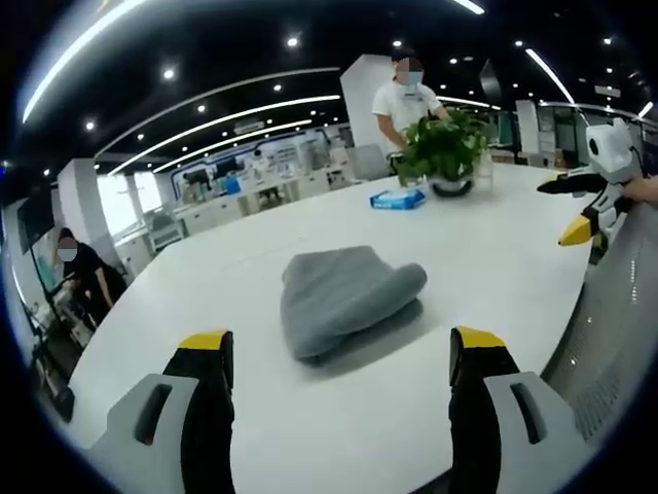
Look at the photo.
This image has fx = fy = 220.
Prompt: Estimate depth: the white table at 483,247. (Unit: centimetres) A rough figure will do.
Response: About 35 centimetres.

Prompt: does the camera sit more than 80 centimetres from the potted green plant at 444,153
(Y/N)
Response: N

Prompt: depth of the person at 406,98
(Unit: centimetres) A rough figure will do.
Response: Approximately 135 centimetres.

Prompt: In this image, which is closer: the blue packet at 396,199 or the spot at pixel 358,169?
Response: The blue packet at 396,199, by the look of it.

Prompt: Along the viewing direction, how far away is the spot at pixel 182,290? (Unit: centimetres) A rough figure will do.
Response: The spot at pixel 182,290 sits about 44 centimetres away.

